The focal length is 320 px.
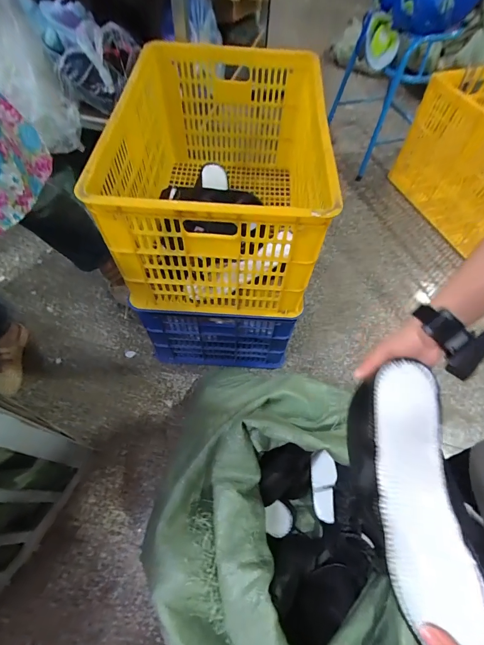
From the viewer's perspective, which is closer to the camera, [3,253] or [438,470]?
[438,470]

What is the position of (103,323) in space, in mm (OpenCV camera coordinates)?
(-468, 5, 1072)

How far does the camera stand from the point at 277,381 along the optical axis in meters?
0.73

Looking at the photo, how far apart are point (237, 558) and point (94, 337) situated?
79.0 centimetres

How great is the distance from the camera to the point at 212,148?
3.371 feet

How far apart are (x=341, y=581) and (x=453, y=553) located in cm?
46.6

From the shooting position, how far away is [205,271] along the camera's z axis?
63.0 cm

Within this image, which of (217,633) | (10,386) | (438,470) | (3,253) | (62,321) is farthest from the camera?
(3,253)

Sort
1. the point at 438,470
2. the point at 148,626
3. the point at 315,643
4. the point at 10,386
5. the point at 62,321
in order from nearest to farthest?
the point at 438,470
the point at 315,643
the point at 148,626
the point at 10,386
the point at 62,321

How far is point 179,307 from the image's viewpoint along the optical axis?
2.409 ft

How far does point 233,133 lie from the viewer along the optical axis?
0.98 m

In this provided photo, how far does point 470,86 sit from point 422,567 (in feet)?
5.22

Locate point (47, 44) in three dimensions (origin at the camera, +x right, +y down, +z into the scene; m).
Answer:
(-0.601, -0.860, 1.017)

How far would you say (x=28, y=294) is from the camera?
3.702 ft

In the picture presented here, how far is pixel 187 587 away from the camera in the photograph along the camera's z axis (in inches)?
20.01

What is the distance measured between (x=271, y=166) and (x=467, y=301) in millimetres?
837

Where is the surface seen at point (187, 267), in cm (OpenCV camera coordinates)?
(-10.6, -10.7, 62.2)

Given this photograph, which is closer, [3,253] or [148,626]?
[148,626]

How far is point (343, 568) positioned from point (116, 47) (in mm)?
1529

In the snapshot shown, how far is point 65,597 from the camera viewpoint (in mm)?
681

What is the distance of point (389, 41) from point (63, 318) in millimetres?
1500

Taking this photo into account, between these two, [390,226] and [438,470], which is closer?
[438,470]

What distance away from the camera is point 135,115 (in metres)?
0.74
